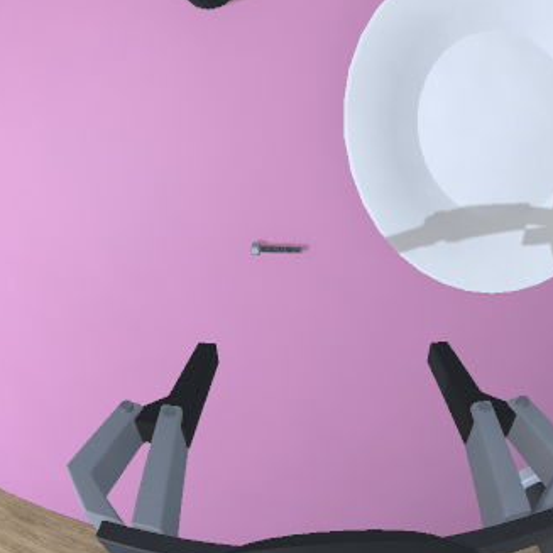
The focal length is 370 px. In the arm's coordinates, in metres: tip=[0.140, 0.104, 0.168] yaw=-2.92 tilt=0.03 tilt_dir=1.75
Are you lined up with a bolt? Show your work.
Bolt: at (273, 249)
Going straight down, the gripper lands at: (318, 249)
Error right in the image ~ -0.030 m
Error up in the image ~ 0.002 m
Image right, in the arm's axes = (cos(yaw), sin(yaw)) = (cos(-2.92), sin(-2.92)) = (-0.976, -0.220)
Image up, in the arm's axes = (-sin(yaw), cos(yaw)) = (0.220, -0.976)
Move = error right * image right + error up * image up = -0.030 * (-0.976, -0.220) + 0.002 * (0.220, -0.976) = (0.030, 0.005) m
Target = tip + move = (0.140, 0.104) + (0.030, 0.005) = (0.170, 0.109) m
Length of the move = sqrt(0.030**2 + 0.005**2) = 0.030 m
Lined up (within 0.02 m)? 0.030 >= 0.02, so no
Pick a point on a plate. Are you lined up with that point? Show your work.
Plate: at (489, 122)
Going straight down, the gripper lands at: (318, 249)
Error right in the image ~ 0.117 m
Error up in the image ~ 0.093 m
Image right, in the arm's axes = (cos(yaw), sin(yaw)) = (cos(-2.92), sin(-2.92)) = (-0.976, -0.220)
Image up, in the arm's axes = (-sin(yaw), cos(yaw)) = (0.220, -0.976)
Move = error right * image right + error up * image up = 0.117 * (-0.976, -0.220) + 0.093 * (0.220, -0.976) = (-0.094, -0.117) m
Target = tip + move = (0.140, 0.104) + (-0.094, -0.117) = (0.046, -0.013) m
Length of the move = sqrt((-0.094)**2 + (-0.117)**2) = 0.150 m
Lined up (within 0.02 m)? 0.150 >= 0.02, so no
